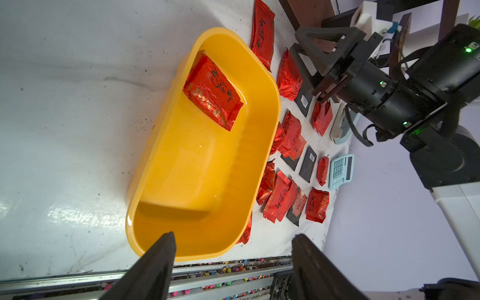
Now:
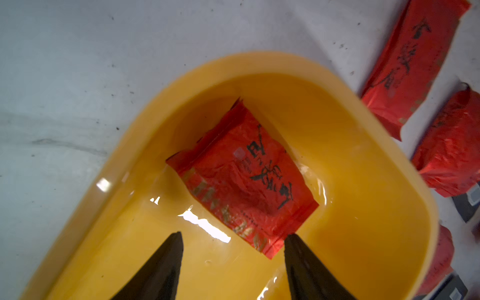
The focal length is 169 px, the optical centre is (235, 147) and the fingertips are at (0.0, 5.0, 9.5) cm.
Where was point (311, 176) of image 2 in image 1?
[238, 90]
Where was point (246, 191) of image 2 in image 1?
[214, 93]
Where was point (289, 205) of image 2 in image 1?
[231, 100]
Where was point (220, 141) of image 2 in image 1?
[200, 69]
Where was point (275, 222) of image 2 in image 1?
[228, 109]
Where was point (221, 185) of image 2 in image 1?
[204, 89]
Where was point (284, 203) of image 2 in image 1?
[229, 99]
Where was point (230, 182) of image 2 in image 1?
[207, 88]
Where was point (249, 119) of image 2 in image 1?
[209, 60]
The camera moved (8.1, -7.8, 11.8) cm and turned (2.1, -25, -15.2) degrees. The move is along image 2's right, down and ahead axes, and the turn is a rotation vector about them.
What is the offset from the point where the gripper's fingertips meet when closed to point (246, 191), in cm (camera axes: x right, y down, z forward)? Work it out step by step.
In image 1: (214, 93)
Lens distortion: small, but non-square pixels can throw off triangulation
Depth by eye: about 10.0 cm
Right of the camera: about 0.6 cm
Down from the camera: about 2.4 cm
Offset = (right, down, depth) - fingertips = (0.6, 2.4, 10.0) - (0.0, 5.0, 9.5) = (0.6, -2.6, 0.5) cm
Is that point where the fingertips would close? no
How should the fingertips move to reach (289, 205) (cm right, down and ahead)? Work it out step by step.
In image 1: (231, 100)
Lens distortion: small, but non-square pixels can throw off triangulation
Depth by eye: about 11.2 cm
Right of the camera: about 3.5 cm
Down from the camera: about 3.6 cm
Offset = (right, down, depth) - fingertips = (3.5, 3.6, 11.2) - (0.0, 5.0, 9.5) = (3.5, -1.4, 1.7) cm
Is that point where the fingertips would close? no
